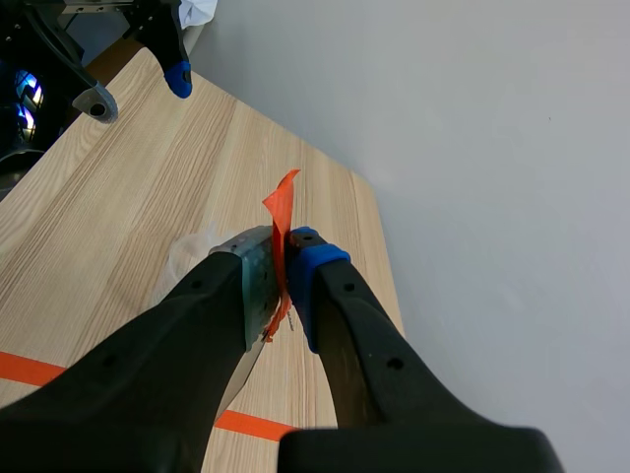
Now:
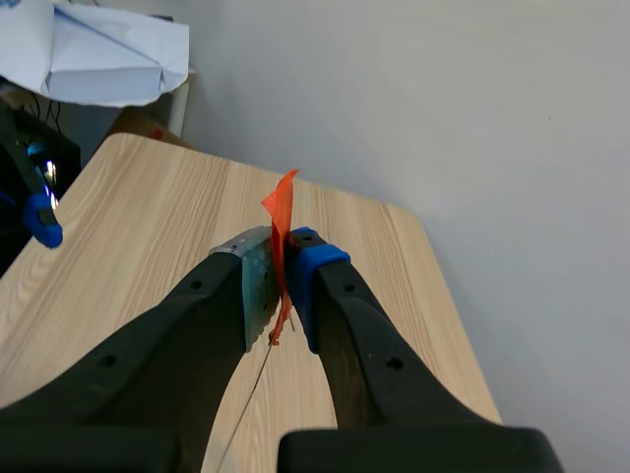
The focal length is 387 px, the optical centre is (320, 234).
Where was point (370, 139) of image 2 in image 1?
[351, 116]
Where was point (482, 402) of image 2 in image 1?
[394, 316]
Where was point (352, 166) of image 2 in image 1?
[331, 134]
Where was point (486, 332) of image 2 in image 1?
[402, 292]
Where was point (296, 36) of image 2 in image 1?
[313, 15]
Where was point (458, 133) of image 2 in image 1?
[419, 128]
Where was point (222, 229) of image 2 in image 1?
[229, 148]
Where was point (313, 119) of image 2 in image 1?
[308, 87]
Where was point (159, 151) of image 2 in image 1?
hidden
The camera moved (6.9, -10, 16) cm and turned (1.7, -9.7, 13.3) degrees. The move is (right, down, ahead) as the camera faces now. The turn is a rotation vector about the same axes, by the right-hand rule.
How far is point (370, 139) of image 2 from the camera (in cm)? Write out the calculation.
Match in image 1: (351, 116)
Lens distortion: small
With the camera's turn undone = (351, 116) rotated by (-1.7, 9.7, -13.3) degrees = (390, 114)
Disparity in y = 114 − 139 = -25 px
Pixels from centre = 114 − 234 = -120 px
Depth = (focal length × move down − pixels from centre × move ahead) ÷ disparity = (387 × (-10) − (-120) × 16) ÷ (-25) = (-3870 − (-1920)) ÷ (-25) = -1950 ÷ (-25) = 78.0 cm
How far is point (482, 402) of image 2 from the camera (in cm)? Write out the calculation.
Match in image 1: (394, 316)
Lens distortion: small
With the camera's turn undone = (394, 316) rotated by (-1.7, 9.7, -13.3) degrees = (485, 304)
Disparity in y = 304 − 402 = -98 px
Pixels from centre = 304 − 234 = 70 px
Depth = (focal length × move down − pixels from centre × move ahead) ÷ disparity = (387 × (-10) − 70 × 16) ÷ (-98) = (-3870 − 1120) ÷ (-98) = -4990 ÷ (-98) = 50.9 cm
